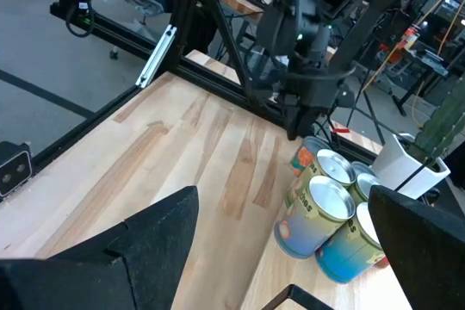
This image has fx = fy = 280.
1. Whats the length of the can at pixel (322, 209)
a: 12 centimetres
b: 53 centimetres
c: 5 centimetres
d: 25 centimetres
a
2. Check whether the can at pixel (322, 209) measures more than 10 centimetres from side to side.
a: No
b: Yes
a
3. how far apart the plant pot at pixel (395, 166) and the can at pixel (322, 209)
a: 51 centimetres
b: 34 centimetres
b
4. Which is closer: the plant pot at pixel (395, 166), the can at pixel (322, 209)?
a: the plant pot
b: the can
b
